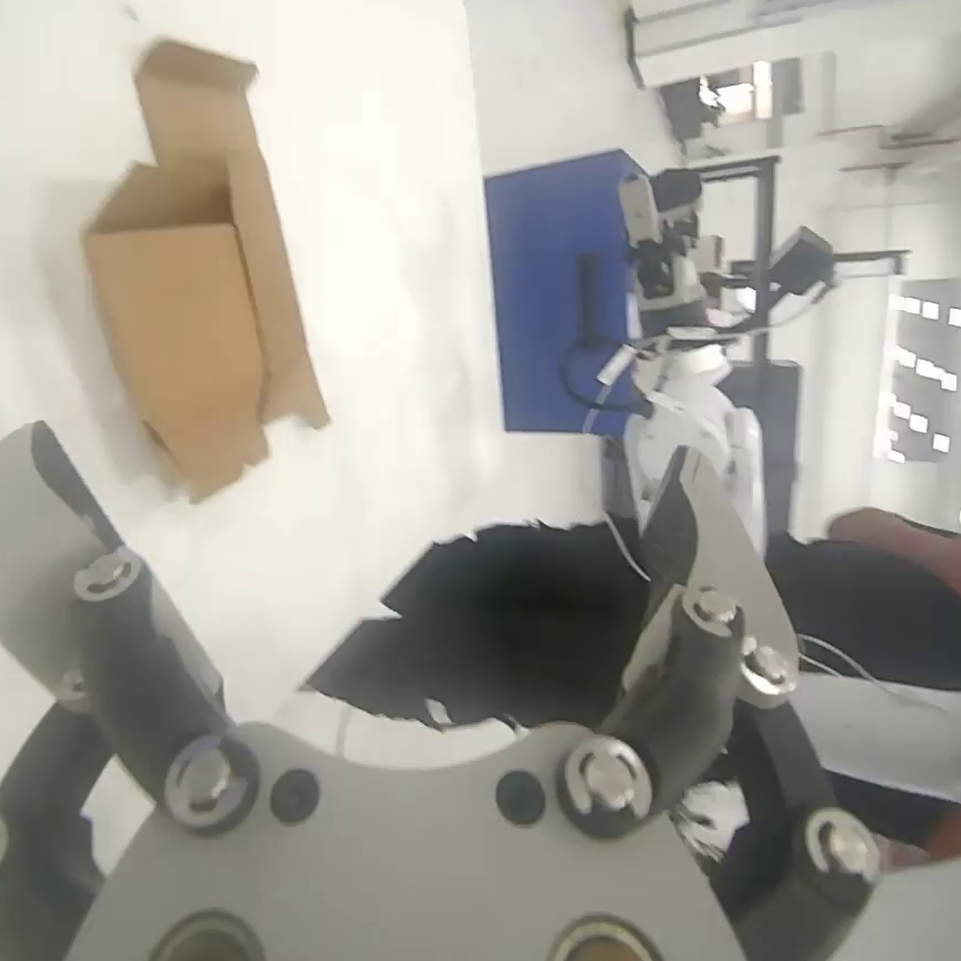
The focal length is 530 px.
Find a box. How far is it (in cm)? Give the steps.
Location: (193, 288)
Edge pixels: (148, 51), (236, 479)
Apparent size = √((236 - 148)² + (479 - 51)²) = 437 px
Real size ≈ 22.8 cm
Distance from the camera = focal length × real size / apparent size = 530 × 22.8 / 437 = 27.7 cm
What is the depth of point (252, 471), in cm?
33.0
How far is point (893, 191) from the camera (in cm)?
543.9
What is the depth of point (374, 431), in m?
0.452
